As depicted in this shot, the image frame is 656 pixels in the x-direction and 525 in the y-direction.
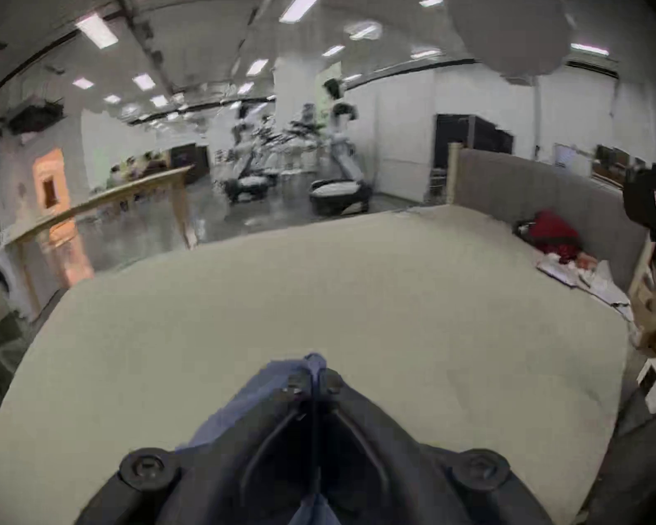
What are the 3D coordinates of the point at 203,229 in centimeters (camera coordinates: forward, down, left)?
(251.0, -40.2, 146.8)

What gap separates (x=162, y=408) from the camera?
0.839ft

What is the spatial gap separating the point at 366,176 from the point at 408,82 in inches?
64.32

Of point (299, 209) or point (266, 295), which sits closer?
point (266, 295)

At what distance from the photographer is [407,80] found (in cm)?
230.7

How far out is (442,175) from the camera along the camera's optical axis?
368.2 centimetres

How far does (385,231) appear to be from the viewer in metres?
0.893

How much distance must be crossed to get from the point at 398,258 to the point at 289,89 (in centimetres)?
583.9

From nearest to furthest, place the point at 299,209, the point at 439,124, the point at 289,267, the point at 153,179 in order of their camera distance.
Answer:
the point at 289,267, the point at 153,179, the point at 299,209, the point at 439,124

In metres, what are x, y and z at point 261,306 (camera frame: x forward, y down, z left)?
(0.492, 0.096, 0.144)

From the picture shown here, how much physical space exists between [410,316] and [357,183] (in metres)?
2.321

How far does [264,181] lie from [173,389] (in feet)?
11.478

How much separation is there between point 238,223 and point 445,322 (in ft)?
8.380

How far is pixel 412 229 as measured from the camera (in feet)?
2.977

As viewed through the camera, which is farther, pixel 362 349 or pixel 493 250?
pixel 493 250

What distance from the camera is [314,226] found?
97.2 centimetres

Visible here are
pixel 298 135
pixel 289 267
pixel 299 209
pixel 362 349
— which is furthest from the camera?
pixel 299 209

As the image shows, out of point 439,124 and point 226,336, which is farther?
point 439,124

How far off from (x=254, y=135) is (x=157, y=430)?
3820 millimetres

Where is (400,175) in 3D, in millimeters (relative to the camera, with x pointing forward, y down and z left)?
(3011, -1199, -1005)

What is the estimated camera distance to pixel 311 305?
1.614 feet

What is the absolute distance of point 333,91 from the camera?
2108 millimetres

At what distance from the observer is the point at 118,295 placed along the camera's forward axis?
0.528 meters
